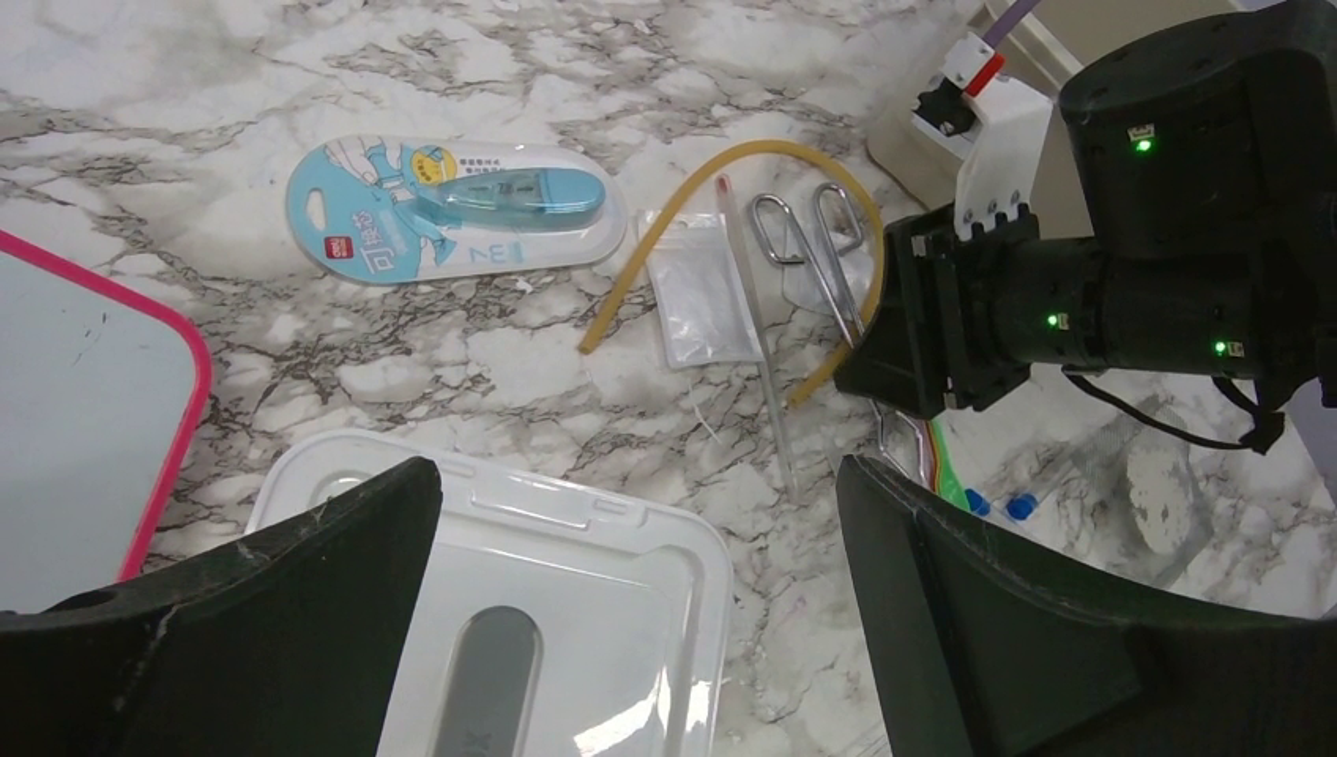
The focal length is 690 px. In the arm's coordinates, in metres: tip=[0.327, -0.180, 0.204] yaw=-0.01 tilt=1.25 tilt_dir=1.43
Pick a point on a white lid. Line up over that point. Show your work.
White lid: pixel (522, 633)
Where the gripper would land: (504, 557)
Gap right in the image ~ 0.010 m
Gap up in the image ~ -0.032 m
Image right, in the arm's axes = (cos(yaw), sin(yaw)) = (cos(-0.01), sin(-0.01)) = (1.000, -0.010)
Image up, in the arm's axes = (-sin(yaw), cos(yaw)) = (0.010, 1.000)
Move = gap right * image right + gap up * image up = 0.010 * (1.000, -0.010) + (-0.032) * (0.010, 1.000) = (0.010, -0.032) m
New position = tip + move = (0.327, -0.180) + (0.010, -0.032) = (0.337, -0.212) m
Distance to move = sqrt(0.010**2 + (-0.032)**2) = 0.034 m
Lined up before the move (within 0.02 m)? 0.034 >= 0.02, so no
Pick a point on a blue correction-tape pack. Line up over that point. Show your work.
Blue correction-tape pack: pixel (459, 207)
Where the gripper would land: (504, 557)
Gap right in the image ~ -0.037 m
Gap up in the image ~ 0.165 m
Image right, in the arm's axes = (cos(yaw), sin(yaw)) = (cos(-0.01), sin(-0.01)) = (1.000, -0.010)
Image up, in the arm's axes = (-sin(yaw), cos(yaw)) = (0.010, 1.000)
Move = gap right * image right + gap up * image up = -0.037 * (1.000, -0.010) + 0.165 * (0.010, 1.000) = (-0.035, 0.165) m
New position = tip + move = (0.327, -0.180) + (-0.035, 0.165) = (0.292, -0.015) m
Distance to move = sqrt((-0.035)**2 + 0.165**2) = 0.169 m
Lined up before the move (within 0.02 m)? 0.169 >= 0.02, so no
